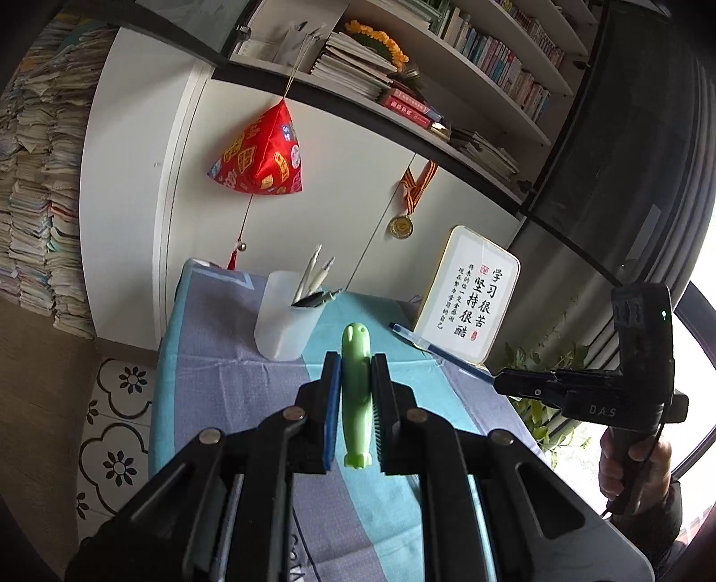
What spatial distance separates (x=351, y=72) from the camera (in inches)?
19.36

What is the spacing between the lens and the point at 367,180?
2.050 feet

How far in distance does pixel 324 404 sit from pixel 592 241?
0.944 metres

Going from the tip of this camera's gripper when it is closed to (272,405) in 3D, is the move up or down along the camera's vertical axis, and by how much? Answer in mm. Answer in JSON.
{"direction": "down", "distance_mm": 92}

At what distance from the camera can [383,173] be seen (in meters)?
0.626

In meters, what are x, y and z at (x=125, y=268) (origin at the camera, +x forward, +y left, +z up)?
(0.486, 0.570, 0.057)

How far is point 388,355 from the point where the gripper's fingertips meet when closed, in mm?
323

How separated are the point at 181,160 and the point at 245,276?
32.2cm

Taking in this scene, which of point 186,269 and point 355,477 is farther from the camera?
point 186,269

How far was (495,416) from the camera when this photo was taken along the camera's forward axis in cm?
41.9

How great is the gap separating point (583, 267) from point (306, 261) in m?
0.886

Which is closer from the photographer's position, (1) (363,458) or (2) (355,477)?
(1) (363,458)

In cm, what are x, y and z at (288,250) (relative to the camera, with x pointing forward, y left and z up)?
(67.6, 18.0, 10.7)

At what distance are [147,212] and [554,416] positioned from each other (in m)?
1.284

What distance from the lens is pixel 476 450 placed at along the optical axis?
6.7 cm

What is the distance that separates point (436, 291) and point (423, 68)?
76.6cm

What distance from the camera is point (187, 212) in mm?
529

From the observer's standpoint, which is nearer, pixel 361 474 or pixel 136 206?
pixel 361 474

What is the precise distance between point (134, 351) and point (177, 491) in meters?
0.886

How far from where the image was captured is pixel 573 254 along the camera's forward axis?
0.727m

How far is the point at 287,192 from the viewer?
554 millimetres

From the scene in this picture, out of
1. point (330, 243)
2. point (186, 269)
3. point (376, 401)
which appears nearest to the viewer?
point (376, 401)

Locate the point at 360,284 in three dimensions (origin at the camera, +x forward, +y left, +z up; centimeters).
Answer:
(81.6, -0.1, 2.4)

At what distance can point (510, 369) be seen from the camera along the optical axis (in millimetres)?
202

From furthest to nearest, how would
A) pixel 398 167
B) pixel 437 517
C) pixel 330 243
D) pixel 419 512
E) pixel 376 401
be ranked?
pixel 330 243
pixel 398 167
pixel 419 512
pixel 376 401
pixel 437 517

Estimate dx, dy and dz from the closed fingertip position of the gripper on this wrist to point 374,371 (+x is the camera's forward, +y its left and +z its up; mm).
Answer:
(-24, -6, 3)

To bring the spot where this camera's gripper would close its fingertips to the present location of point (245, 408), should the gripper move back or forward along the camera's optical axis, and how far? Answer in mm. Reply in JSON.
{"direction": "forward", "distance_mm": 127}
